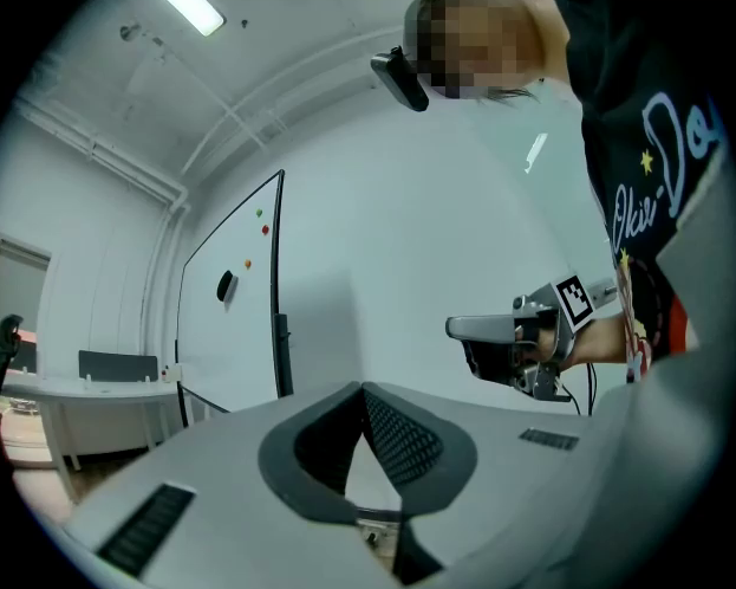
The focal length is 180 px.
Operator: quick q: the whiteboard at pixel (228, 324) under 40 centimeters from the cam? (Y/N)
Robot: N.
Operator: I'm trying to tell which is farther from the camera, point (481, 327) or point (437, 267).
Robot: Point (437, 267).
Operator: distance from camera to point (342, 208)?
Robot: 102.3 centimeters.
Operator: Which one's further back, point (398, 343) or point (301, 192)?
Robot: Point (301, 192).
